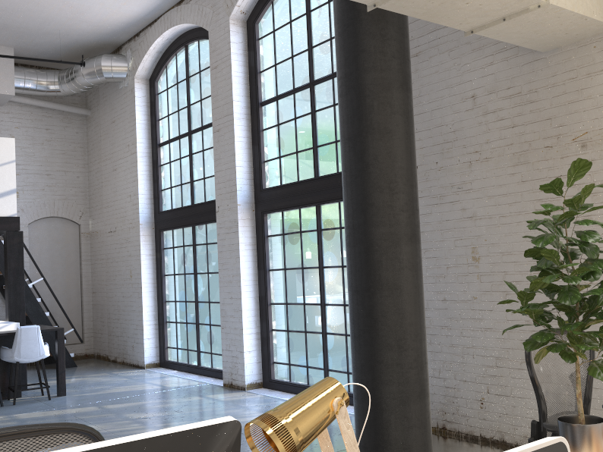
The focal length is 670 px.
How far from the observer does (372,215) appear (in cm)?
449

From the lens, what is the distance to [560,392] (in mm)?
3421

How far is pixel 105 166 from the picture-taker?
477 inches

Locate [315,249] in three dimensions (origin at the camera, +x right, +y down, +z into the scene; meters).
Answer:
(0.16, 0.27, 7.75)

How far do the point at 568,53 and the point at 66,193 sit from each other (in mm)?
9962

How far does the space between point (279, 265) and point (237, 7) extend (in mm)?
3314

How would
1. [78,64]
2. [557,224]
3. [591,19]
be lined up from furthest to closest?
[78,64], [591,19], [557,224]

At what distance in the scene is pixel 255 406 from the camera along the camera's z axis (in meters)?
7.37

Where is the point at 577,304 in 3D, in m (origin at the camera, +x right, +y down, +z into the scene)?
(1.00, 0.28, 2.41)

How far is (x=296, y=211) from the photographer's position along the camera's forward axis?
8.04 metres

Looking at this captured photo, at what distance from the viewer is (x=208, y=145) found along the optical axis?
9.76m

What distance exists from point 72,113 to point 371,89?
9.58 meters

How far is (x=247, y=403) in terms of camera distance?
7523 millimetres

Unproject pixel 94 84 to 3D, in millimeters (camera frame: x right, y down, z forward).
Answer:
(-3496, -2393, 11461)

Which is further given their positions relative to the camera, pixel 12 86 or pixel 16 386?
pixel 12 86

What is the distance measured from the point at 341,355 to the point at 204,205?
11.3 feet

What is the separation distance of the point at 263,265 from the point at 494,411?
152 inches

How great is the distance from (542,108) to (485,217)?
0.96 meters

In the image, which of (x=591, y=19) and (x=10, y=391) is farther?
(x=10, y=391)

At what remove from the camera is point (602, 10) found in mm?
4415

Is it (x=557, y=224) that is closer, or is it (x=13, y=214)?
(x=557, y=224)

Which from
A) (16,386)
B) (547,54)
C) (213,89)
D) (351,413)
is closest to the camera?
(547,54)

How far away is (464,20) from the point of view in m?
4.28
